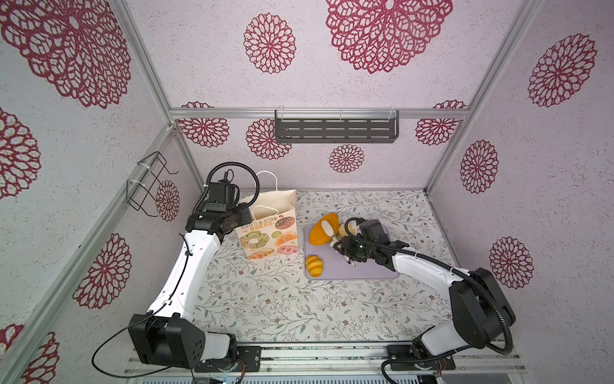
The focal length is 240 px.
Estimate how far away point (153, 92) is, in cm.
85.9
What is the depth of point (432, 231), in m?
1.08
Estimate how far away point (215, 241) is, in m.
0.52
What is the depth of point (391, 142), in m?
0.95
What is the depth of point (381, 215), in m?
1.14
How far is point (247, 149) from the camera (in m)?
1.10
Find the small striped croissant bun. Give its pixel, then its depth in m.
(314, 264), 0.929 m
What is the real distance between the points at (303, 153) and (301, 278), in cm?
56.8
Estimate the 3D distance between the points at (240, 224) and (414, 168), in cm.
91.6
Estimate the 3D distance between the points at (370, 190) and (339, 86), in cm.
54.4
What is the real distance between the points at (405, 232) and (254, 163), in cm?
77.8
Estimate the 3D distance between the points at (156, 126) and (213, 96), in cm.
24.0
